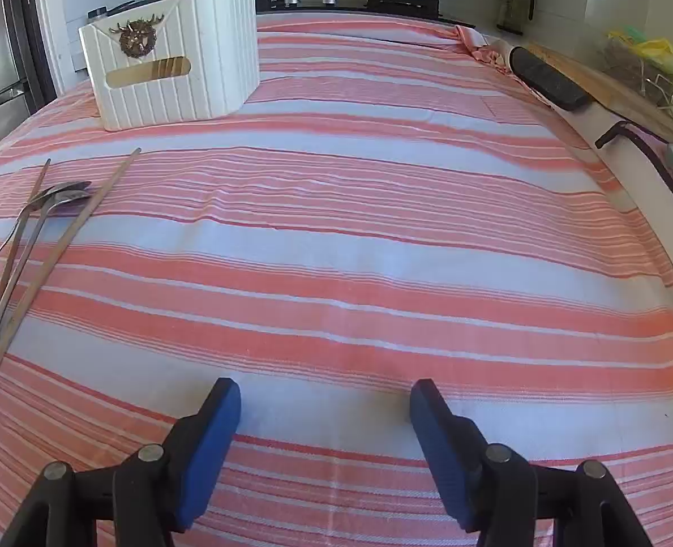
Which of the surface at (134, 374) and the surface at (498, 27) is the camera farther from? the surface at (498, 27)
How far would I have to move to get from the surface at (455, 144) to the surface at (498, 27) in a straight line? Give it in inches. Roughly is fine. approx. 40 inches
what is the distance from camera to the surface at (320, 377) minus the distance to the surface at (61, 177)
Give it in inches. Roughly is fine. approx. -4 inches
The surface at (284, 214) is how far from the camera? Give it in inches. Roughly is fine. approx. 7 inches
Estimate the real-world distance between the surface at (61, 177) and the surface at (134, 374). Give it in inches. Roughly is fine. approx. 9 inches
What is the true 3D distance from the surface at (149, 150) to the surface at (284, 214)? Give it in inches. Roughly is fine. approx. 6 inches
